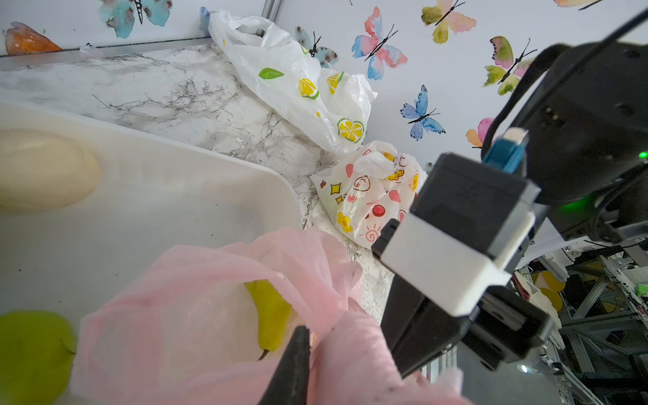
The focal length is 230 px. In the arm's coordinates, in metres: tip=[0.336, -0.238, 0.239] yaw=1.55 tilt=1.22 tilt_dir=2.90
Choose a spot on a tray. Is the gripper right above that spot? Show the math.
Tray: pixel (176, 196)
Spot straight below the gripper: (218, 378)
Gap right in the picture ≈ -0.112 m
Gap up in the picture ≈ 0.185 m
Picture right, in the arm's axes = (cos(yaw), sin(yaw)) = (cos(1.55), sin(1.55)) = (0.021, 1.000)
Picture up, in the arm's axes = (-sin(yaw), cos(yaw)) = (-1.000, 0.021)
Move = gap right × picture right + gap up × picture up = -0.112 × (0.021, 1.000) + 0.185 × (-1.000, 0.021) = (-0.187, -0.108) m
Target = tip + move = (0.336, -0.238) + (-0.187, -0.108) = (0.149, -0.346) m
Length of the move = √((-0.187)² + (-0.108)²) = 0.216 m
Lined up (within 0.02 m)? 0.216 ≥ 0.02, so no
